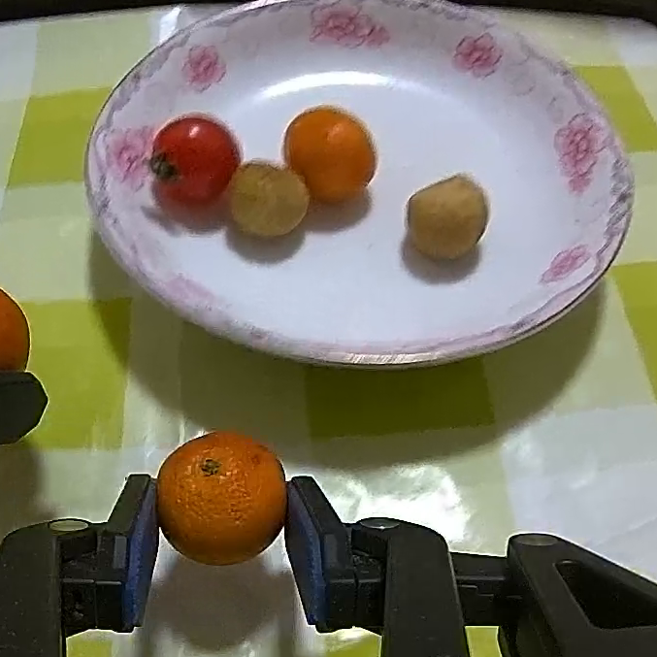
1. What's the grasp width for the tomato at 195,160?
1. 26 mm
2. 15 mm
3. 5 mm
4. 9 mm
1
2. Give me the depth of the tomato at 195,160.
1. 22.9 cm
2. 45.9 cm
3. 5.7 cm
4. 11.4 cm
1
